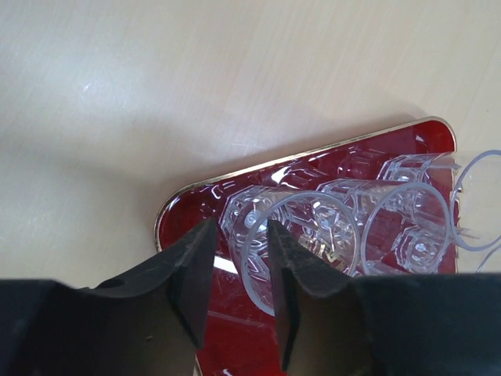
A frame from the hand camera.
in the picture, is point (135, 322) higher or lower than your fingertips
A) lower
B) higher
A

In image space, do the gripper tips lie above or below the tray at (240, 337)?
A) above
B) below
A

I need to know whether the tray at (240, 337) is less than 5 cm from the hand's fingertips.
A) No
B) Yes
A

